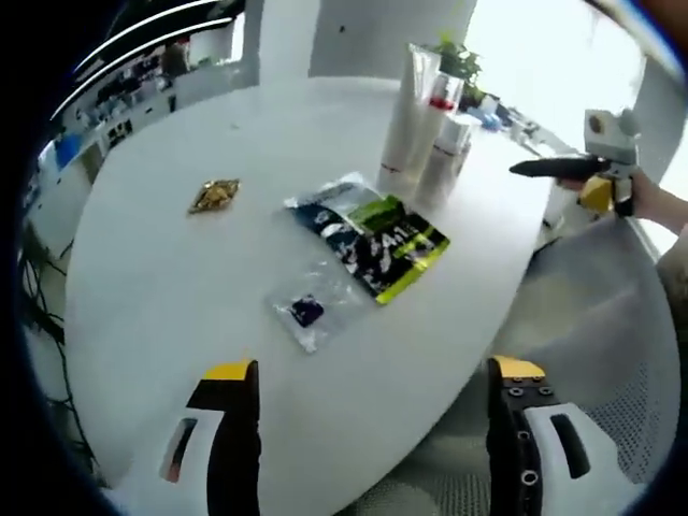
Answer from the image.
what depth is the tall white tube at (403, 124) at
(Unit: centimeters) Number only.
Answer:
21.1
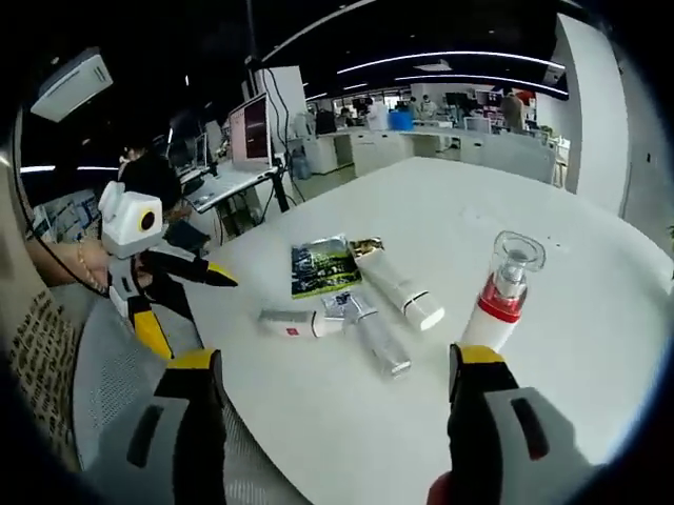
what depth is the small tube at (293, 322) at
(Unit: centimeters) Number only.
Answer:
26.7
